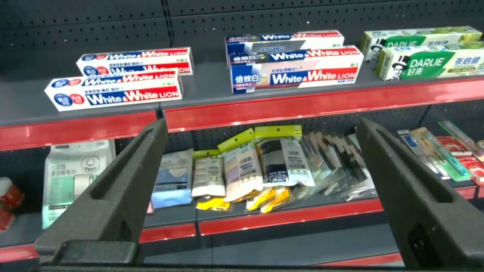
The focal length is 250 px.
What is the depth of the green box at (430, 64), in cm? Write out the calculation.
Physical span ≈ 5.7 cm
Edge pixels: (429, 46), (431, 77)
Span in pixels = √((431 − 429)² + (77 − 46)²) = 31 px
Depth = focal length × physical span / span in pixels = 250 × 5.7 / 31 = 46.0 cm
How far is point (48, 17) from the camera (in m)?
0.570
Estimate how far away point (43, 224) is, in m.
0.707
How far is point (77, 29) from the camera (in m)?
0.592
